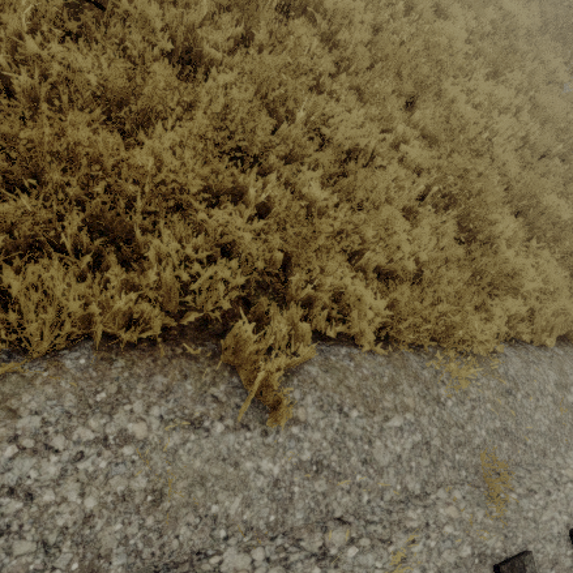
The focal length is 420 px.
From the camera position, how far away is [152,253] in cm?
301

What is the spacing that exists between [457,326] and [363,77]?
3.02m

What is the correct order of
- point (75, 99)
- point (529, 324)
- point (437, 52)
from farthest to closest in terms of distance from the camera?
point (437, 52) → point (529, 324) → point (75, 99)

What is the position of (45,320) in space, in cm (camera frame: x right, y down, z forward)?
(-134, 20, 253)

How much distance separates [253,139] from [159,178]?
142 cm

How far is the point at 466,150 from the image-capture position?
5.18 meters

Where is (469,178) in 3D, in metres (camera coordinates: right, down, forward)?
(2.14, -1.25, 4.70)

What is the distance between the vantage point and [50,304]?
101 inches

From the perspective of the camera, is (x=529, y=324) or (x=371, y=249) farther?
(x=529, y=324)

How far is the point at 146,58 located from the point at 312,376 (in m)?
2.74

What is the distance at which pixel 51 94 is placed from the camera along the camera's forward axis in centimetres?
322

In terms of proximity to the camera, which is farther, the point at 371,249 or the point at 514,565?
the point at 371,249

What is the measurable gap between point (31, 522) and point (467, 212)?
4.88 m

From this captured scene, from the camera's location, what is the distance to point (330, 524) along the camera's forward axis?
8.45ft

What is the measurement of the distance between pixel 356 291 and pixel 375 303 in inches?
7.4

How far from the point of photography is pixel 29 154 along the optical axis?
9.06 ft

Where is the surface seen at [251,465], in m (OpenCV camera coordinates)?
(-0.20, 1.08, 2.52)

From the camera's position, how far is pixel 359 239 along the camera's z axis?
3845mm

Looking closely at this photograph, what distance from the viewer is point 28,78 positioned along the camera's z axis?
3.07 meters

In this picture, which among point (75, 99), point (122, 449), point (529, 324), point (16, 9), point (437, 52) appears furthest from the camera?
point (437, 52)

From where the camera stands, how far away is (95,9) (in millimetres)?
3557

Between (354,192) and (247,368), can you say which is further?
(354,192)

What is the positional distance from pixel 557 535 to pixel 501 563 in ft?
2.61
